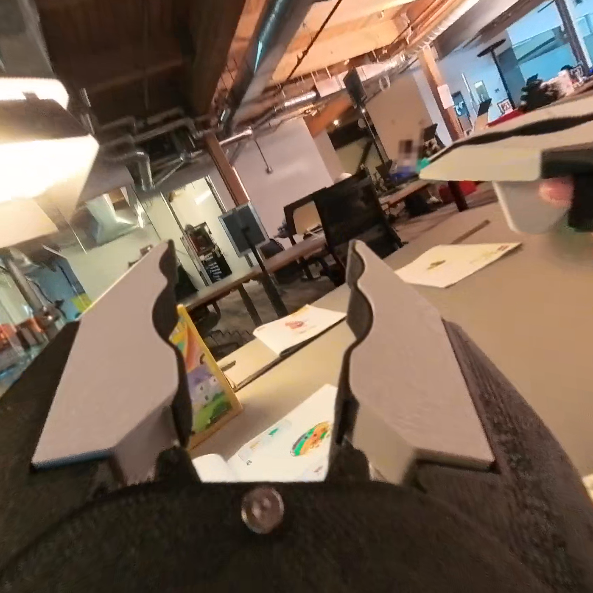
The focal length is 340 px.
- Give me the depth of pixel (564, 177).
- 0.6 feet, roughly.
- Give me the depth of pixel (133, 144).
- 14.4 feet, roughly.
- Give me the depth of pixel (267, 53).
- 11.5 feet, roughly.
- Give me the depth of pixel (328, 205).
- 7.2 feet, roughly.
